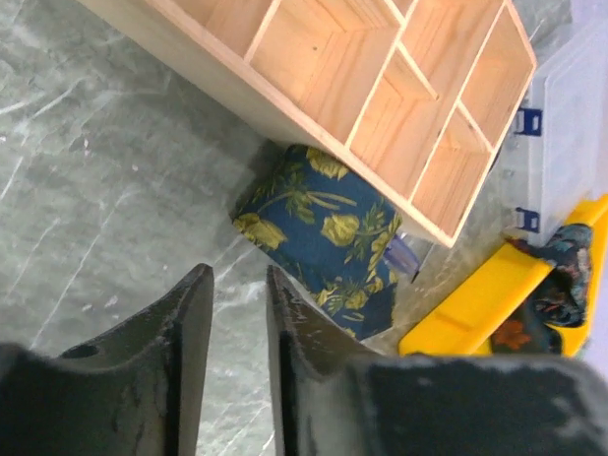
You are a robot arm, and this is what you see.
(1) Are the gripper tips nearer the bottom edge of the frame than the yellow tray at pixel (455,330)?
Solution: no
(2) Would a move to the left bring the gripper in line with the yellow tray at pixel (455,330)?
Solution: no
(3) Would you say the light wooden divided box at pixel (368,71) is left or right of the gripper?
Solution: right
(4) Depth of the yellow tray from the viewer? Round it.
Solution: 40 centimetres
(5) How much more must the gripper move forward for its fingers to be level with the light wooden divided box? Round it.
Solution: 13 centimetres
